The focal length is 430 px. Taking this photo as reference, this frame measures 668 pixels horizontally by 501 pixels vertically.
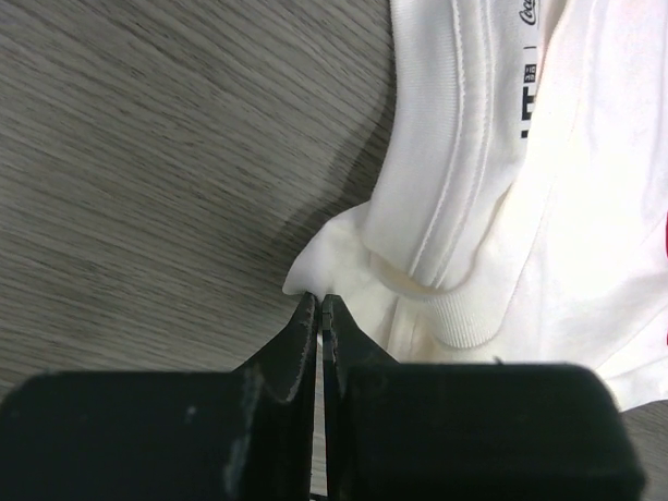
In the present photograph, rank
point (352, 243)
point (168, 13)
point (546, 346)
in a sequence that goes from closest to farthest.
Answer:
point (168, 13)
point (352, 243)
point (546, 346)

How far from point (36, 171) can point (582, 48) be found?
0.18 m

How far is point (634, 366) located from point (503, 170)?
0.465ft

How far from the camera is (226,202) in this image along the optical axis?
13.6 cm

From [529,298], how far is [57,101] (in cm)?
16.4

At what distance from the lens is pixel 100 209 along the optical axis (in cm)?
12.5

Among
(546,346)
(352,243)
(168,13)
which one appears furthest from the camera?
(546,346)

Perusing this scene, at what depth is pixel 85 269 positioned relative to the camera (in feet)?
0.42

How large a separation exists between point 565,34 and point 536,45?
3.7cm

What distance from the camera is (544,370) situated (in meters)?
0.04

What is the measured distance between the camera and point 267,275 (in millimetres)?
148

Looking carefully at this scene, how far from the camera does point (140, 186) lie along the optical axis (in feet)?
0.42

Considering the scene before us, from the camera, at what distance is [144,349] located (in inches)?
5.61

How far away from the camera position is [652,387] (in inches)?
9.05

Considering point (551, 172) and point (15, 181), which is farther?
point (551, 172)

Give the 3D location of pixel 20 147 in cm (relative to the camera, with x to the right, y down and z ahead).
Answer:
(-8.5, -2.8, 11.4)

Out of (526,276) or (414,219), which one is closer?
(414,219)

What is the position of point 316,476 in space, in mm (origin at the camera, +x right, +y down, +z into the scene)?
(-8, 99, 186)

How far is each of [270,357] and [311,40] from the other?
0.10 metres

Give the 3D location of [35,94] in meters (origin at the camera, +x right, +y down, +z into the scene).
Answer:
(-0.079, -0.041, 0.112)

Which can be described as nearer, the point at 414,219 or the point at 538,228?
the point at 414,219

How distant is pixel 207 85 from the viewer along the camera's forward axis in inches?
4.89
